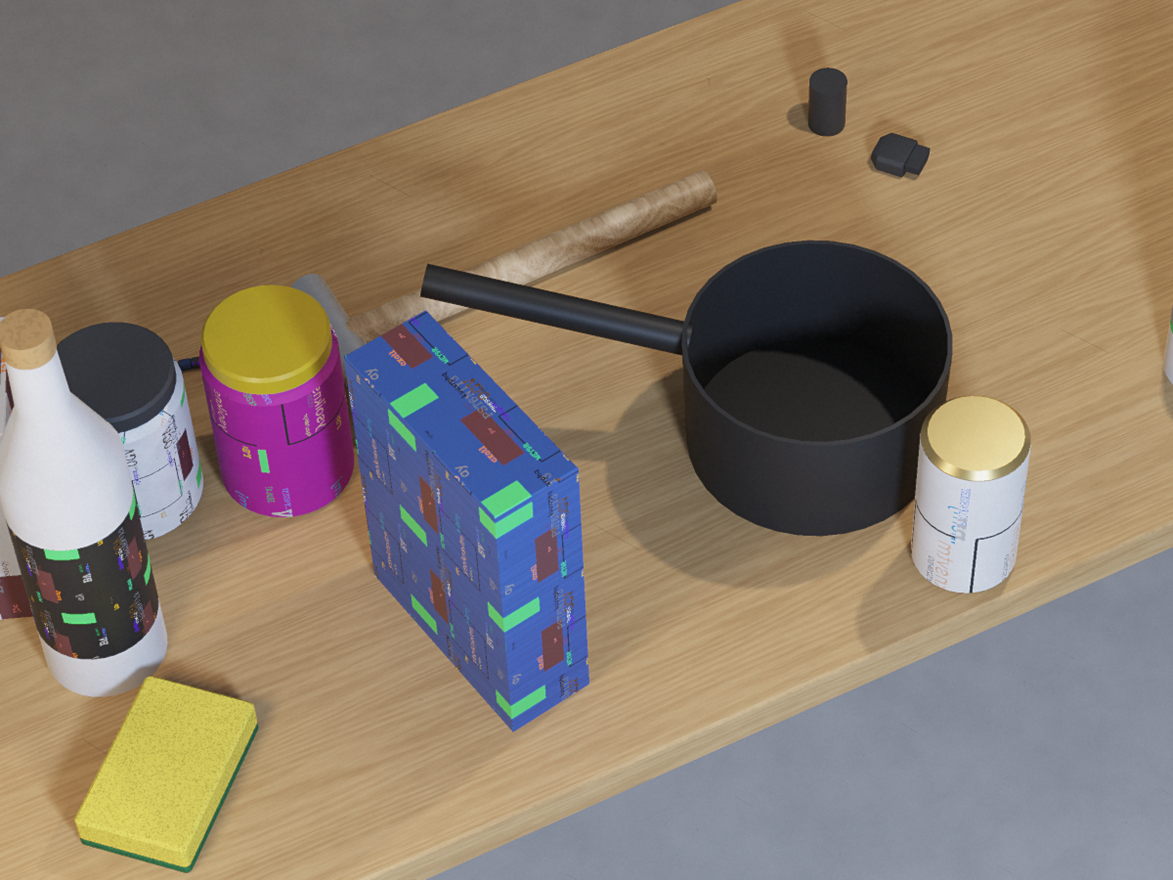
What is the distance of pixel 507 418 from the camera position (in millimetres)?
1765

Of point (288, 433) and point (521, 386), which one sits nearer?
point (288, 433)

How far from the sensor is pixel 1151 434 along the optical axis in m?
2.018

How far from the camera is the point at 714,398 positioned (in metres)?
2.042

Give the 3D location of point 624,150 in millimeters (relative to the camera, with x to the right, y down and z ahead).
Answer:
(27, -204, 2193)

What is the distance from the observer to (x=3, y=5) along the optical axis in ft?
11.041

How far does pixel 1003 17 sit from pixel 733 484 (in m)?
0.499

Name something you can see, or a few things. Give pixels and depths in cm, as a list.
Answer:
- bottle [74,524]: 178.0 cm
- box [471,518]: 175.3 cm

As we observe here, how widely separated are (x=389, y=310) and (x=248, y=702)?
0.321m

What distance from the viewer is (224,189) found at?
3.183 m

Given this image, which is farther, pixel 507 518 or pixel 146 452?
pixel 146 452

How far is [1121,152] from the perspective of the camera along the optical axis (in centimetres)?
217.7

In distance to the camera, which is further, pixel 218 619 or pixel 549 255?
pixel 549 255

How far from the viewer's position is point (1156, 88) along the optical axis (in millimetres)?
2215

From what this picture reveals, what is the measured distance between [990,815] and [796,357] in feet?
2.494

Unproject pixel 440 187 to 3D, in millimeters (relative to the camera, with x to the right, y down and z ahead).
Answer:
(-102, -177, 2175)

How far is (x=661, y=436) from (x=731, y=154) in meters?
0.259

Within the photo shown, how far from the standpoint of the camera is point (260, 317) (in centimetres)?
192.1
